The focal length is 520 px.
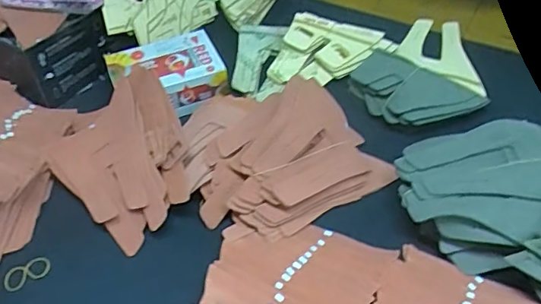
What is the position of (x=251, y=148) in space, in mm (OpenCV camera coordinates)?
(-23, -4, 632)

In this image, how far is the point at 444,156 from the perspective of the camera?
62.6 cm

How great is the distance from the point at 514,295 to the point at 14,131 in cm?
64.7

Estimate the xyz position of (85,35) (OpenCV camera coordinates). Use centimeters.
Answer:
(-27.8, -17.5, 78.3)

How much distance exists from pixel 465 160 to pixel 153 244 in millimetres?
387

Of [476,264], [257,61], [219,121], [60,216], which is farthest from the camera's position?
[257,61]

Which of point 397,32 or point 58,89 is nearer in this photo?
point 58,89

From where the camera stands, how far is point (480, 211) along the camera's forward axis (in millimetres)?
567

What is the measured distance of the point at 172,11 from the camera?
86.0 cm

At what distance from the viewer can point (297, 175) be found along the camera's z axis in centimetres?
62.3

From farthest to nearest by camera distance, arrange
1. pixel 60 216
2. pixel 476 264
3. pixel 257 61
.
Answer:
pixel 257 61
pixel 60 216
pixel 476 264

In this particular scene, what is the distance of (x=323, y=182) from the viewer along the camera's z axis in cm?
63.5

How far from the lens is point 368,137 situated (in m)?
0.752

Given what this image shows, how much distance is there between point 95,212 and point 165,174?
0.313 ft

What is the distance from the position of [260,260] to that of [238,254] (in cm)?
2.5

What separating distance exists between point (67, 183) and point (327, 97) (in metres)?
0.352

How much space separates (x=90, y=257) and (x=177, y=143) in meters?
0.173

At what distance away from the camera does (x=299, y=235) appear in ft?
2.025

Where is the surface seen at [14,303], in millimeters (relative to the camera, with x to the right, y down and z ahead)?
(-294, 174, 597)

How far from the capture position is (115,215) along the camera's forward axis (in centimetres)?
63.1

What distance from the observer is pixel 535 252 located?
0.541 metres

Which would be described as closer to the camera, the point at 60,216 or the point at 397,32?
the point at 60,216
